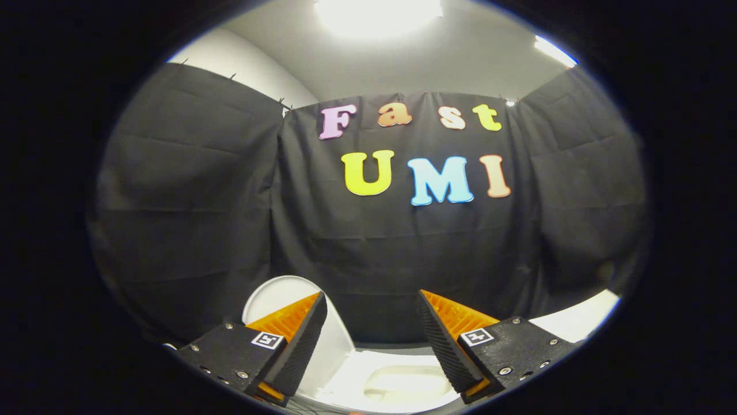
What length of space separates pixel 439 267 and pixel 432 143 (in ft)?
2.922

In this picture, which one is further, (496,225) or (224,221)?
(496,225)

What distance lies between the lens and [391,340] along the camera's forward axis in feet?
3.303

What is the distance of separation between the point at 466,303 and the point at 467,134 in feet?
4.167

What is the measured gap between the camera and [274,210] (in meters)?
1.175

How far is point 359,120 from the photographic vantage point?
1286 millimetres

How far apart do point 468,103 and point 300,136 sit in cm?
139.3

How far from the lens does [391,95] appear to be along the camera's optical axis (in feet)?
4.242

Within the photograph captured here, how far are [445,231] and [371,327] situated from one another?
0.849m

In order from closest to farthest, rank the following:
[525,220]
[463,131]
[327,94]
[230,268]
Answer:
[230,268]
[525,220]
[463,131]
[327,94]

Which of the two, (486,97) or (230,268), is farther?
(486,97)

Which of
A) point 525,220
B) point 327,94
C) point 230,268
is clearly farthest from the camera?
point 327,94

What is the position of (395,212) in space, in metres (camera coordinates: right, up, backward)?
(0.128, 0.019, -1.092)

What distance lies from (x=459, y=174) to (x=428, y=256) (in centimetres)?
59.0

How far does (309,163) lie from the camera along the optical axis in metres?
1.229

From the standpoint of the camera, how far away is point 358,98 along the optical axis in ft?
4.416

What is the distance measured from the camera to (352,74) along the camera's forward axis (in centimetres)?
208.1

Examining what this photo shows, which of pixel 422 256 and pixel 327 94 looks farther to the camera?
pixel 327 94

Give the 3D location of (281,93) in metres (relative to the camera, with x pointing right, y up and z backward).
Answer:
(-1.095, 1.660, -1.591)

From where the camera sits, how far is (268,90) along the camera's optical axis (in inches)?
53.05

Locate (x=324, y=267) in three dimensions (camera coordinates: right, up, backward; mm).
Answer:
(-314, -379, -1135)

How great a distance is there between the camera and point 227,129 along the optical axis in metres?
0.814

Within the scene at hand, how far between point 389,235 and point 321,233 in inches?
16.82
